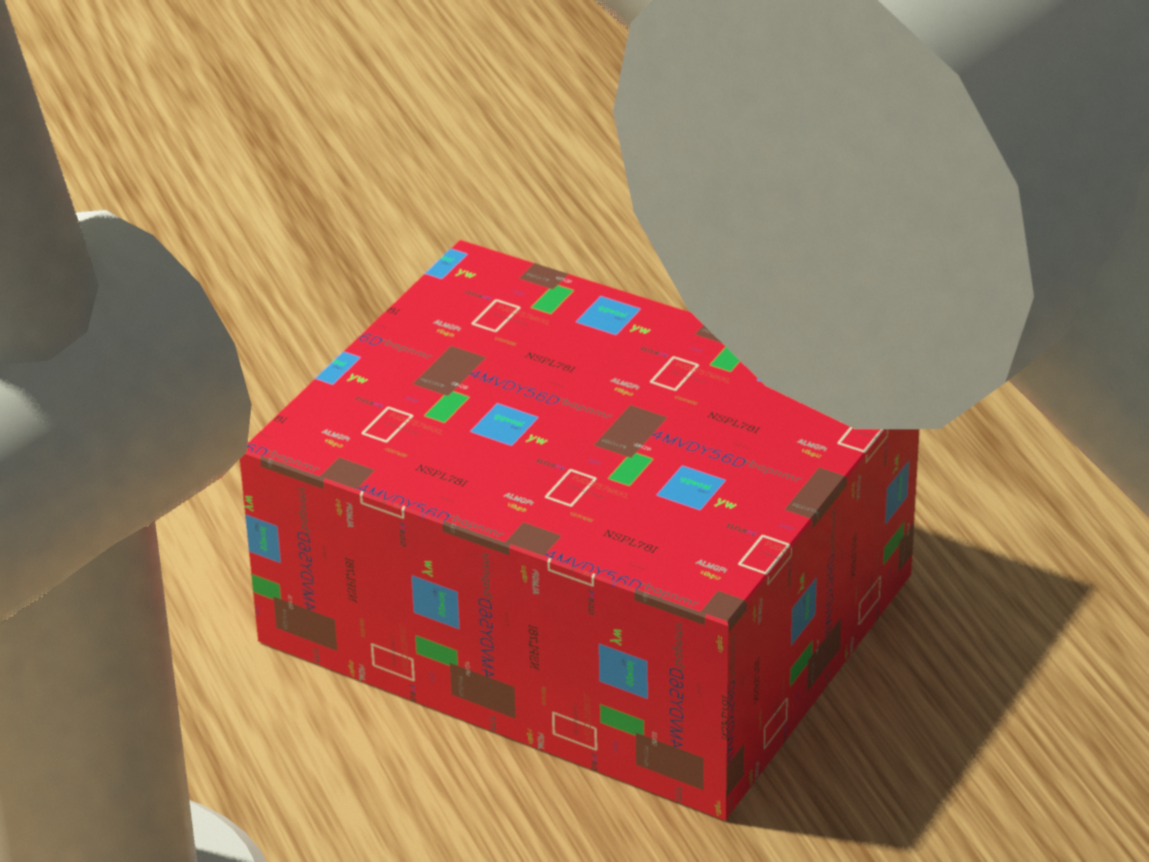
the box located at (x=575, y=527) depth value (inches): 36.8
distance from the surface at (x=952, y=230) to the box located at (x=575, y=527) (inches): 19.5
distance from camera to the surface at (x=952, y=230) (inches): 17.5
